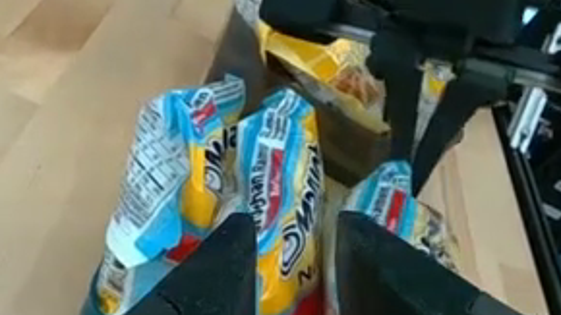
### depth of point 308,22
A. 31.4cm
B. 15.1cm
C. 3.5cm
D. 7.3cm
A.

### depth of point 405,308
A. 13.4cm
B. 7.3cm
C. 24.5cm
B.

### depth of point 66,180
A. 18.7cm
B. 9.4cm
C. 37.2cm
C.

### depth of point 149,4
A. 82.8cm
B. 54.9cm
B.

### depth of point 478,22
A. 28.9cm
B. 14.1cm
A.

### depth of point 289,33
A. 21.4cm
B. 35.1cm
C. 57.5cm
B.

